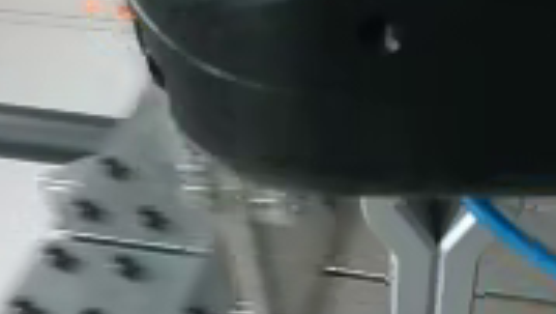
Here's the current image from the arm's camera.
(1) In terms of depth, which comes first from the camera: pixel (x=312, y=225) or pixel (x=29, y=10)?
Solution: pixel (x=312, y=225)
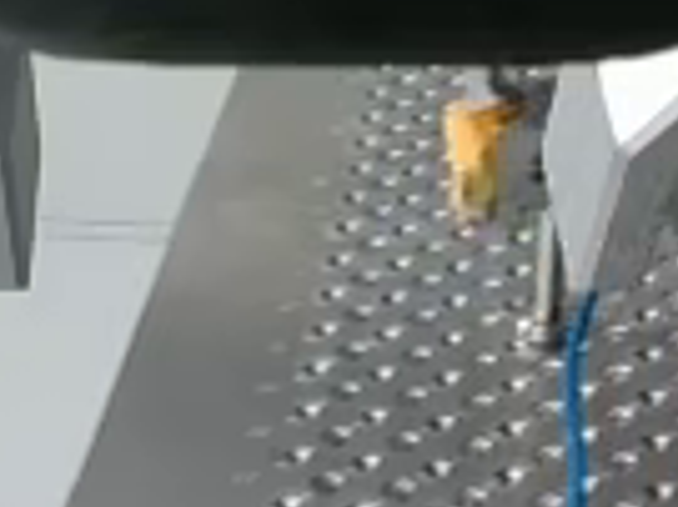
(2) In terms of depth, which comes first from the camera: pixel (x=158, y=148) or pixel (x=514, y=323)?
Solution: pixel (x=514, y=323)
